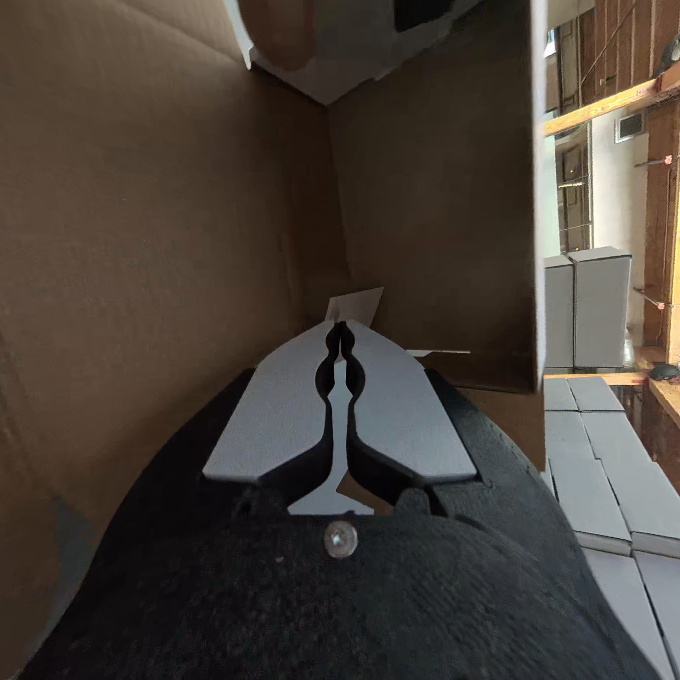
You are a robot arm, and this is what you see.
(1) Find the difference in distance from the camera, the surface at <269, 149> versus the box @ <165, 220>. I need it in m. A rough figure will do. Return JSON.
Solution: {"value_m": 0.03}
(2) Judging from the image, how far is the box @ <165, 220> from the surface at <668, 157> in m? A rough figure will do. Return JSON.
Solution: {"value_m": 7.14}
(3) If I drew a straight line from the surface at <397, 397> to the surface at <88, 296>, how long would it be in m? A rough figure will do. Return JSON.
Solution: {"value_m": 0.10}
(4) depth check: the surface at <88, 296> beyond the surface at <440, 329>? Return JSON.
Solution: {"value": false}
(5) Which object has the greater depth, the surface at <397, 397> or the surface at <200, 224>? Return JSON.
Solution: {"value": "surface at <200, 224>"}
(6) Is it the case that the surface at <606, 471> is closer to the camera than the surface at <668, 157>? Return JSON.
Solution: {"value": true}
